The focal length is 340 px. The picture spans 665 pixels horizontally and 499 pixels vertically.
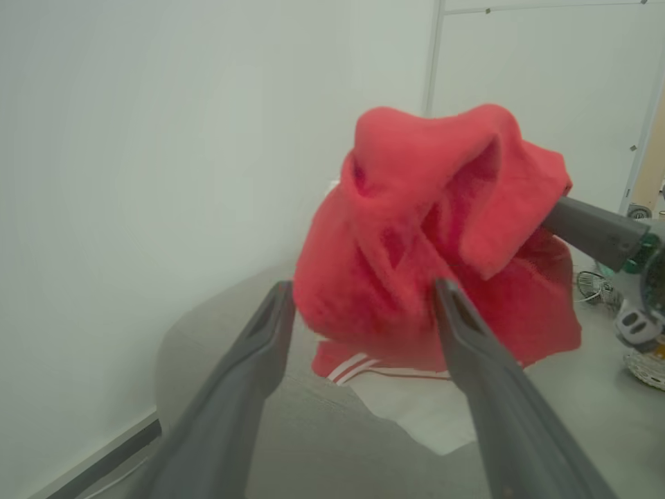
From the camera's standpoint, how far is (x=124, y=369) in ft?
2.193

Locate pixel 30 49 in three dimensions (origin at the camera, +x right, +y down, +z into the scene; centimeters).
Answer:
(-37.1, -24.7, 44.2)

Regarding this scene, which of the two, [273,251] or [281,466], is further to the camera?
[273,251]

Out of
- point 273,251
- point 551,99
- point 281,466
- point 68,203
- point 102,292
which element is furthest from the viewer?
point 551,99

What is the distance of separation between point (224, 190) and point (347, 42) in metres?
0.557

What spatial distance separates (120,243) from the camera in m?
0.604

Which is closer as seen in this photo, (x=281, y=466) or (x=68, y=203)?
(x=281, y=466)

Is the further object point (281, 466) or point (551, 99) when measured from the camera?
point (551, 99)

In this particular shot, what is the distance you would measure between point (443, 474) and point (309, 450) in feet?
0.532

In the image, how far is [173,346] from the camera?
54.4 centimetres

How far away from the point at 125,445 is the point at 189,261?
1.267ft

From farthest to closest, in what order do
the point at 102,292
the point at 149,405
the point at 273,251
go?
the point at 273,251 → the point at 149,405 → the point at 102,292

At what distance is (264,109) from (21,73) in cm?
41.8

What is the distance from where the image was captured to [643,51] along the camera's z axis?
940mm

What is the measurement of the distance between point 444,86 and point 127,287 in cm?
120.9

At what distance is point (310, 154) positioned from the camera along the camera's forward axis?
3.168 feet

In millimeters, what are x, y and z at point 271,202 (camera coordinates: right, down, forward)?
(-152, -118, 886)

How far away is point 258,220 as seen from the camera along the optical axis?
0.867m

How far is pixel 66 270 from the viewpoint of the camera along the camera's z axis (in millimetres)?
544

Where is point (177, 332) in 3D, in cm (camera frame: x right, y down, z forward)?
(-24.5, 13.3, 56.0)

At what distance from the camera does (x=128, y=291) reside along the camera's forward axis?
0.638m

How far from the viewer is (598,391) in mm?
753

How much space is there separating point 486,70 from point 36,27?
48.22 inches
